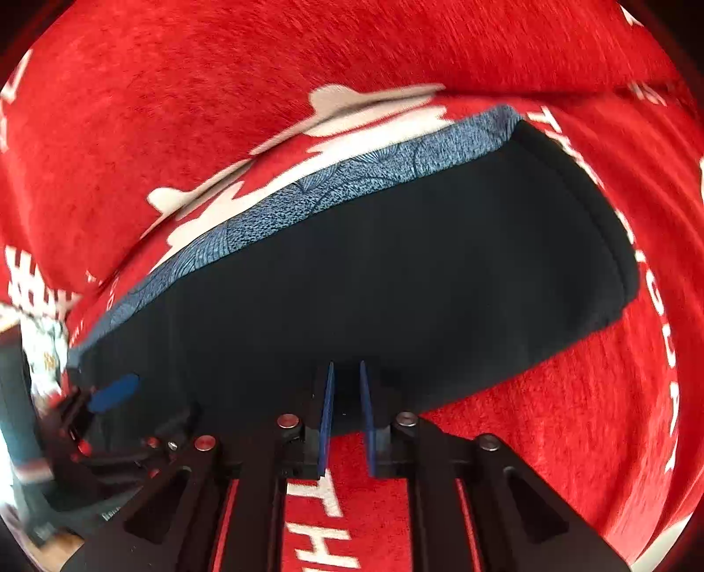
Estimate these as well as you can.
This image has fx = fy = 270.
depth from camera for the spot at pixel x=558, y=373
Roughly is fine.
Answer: about 9 cm
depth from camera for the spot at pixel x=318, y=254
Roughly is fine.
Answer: about 15 cm
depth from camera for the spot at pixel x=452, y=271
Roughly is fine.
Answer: about 12 cm
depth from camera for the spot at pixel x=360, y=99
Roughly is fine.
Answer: about 17 cm
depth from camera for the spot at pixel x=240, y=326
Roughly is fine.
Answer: about 15 cm
